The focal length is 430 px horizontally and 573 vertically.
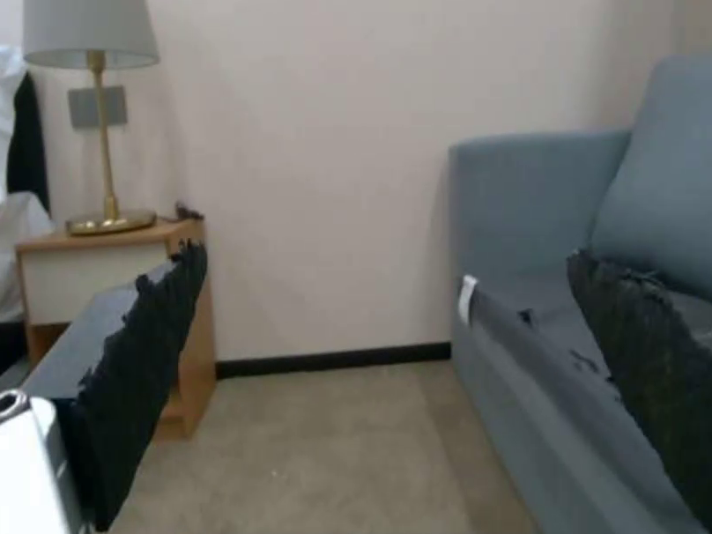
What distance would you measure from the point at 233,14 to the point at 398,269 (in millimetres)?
825

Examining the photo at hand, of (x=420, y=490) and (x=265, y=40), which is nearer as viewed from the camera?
(x=420, y=490)

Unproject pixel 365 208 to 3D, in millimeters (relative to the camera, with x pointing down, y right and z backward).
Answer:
(-149, 31, -1450)

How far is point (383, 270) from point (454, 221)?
27.2cm

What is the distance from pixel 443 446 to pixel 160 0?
130.9 centimetres

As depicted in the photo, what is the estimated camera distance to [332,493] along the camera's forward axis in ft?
3.210

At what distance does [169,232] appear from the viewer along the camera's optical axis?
3.678ft

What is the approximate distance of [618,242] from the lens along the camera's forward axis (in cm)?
114.4

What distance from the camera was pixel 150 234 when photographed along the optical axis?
42.50 inches

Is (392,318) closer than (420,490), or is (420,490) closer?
(420,490)

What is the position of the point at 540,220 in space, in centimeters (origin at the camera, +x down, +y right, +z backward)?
(-10.5, 55.8, -130.0)

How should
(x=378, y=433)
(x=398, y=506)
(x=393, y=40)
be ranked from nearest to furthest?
(x=398, y=506) → (x=378, y=433) → (x=393, y=40)

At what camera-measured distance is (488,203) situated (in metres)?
1.311

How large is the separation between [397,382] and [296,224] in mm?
520

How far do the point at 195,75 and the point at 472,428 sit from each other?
117.1 cm

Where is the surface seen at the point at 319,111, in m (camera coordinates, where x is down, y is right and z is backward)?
(-0.384, -0.120, -1.400)

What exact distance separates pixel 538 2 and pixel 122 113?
137.9 centimetres

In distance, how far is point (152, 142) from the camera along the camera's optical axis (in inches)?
54.49

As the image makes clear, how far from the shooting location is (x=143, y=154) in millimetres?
1388

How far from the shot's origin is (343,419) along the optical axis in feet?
4.071

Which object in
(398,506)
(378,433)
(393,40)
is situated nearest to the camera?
(398,506)

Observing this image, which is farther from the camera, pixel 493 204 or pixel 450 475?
pixel 493 204

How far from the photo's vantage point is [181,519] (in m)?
0.923
